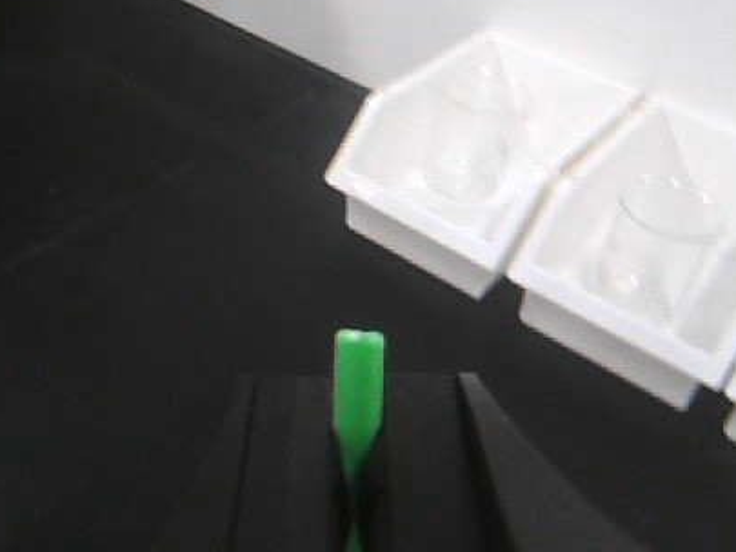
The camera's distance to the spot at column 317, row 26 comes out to 37in.
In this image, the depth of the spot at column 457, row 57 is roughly 30in.
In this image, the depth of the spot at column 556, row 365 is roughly 26in.
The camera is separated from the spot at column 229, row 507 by 4in.
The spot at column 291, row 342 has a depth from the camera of 25in.
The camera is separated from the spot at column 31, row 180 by 29in.
